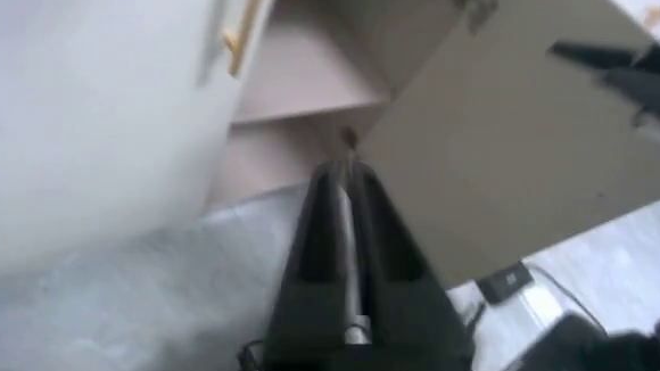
measured distance the spot at pixel 560,183 to the spot at pixel 170,168 (cm): 62.8
greater camera distance (the spot at pixel 432,196, the spot at pixel 560,183): spot at pixel 432,196
the spot at pixel 149,275 depth (from camera) (cm): 77.9
nearer of the spot at pixel 624,285 and the spot at pixel 170,168: spot at pixel 170,168
the spot at pixel 50,100 ↔ the spot at pixel 448,84 distance (cm): 59.6
